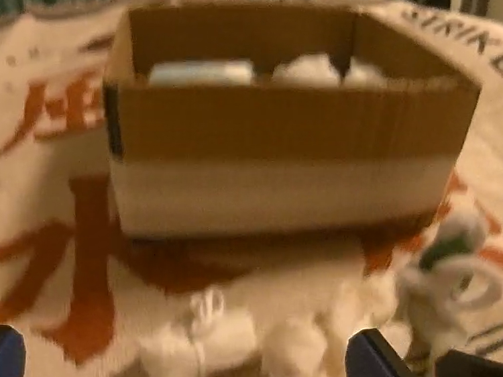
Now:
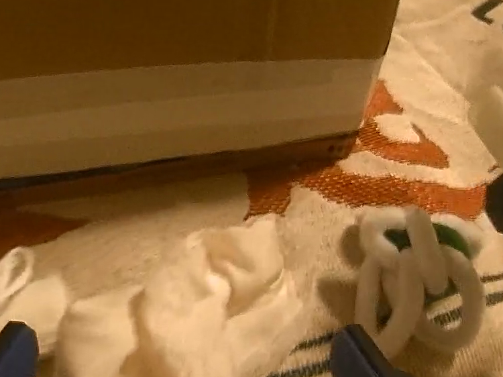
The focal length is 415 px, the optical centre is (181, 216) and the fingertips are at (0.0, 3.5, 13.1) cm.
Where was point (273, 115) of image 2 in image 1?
[385, 198]
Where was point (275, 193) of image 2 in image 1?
[381, 253]
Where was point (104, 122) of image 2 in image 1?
[276, 199]
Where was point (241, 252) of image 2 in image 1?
[377, 295]
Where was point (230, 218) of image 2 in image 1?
[353, 271]
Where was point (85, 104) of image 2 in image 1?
[265, 186]
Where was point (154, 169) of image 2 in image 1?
[299, 233]
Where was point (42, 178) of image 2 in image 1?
[220, 235]
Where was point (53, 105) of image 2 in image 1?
[243, 185]
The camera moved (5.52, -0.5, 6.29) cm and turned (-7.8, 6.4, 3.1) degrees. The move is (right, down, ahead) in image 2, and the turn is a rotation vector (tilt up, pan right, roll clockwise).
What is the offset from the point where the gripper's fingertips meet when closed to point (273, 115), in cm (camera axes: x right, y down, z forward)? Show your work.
In image 1: (385, 198)
Lens distortion: too large to triangulate
Depth by eye ≈ 16.9 cm
Right of the camera ≈ 3.9 cm
Down from the camera ≈ -4.3 cm
Offset = (right, down, depth) - fingertips = (3.9, -4.3, 16.9) - (0.0, 3.5, 13.1) = (3.9, -7.8, 3.8) cm
Between the fingers? no
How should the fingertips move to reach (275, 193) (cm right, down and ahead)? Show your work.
In image 1: (381, 253)
Lens distortion: too large to triangulate
Depth by eye ≈ 18.9 cm
Right of the camera = (x - centre x) × depth / focal length = (275 - 181) × 18.9 / 415 = 4.3 cm
Down from the camera = (y - centre y) × depth / focal length = (193 - 216) × 18.9 / 415 = -1.0 cm
Offset = (right, down, depth) - fingertips = (4.3, -1.0, 18.9) - (0.0, 3.5, 13.1) = (4.3, -4.5, 5.8) cm
Between the fingers? no
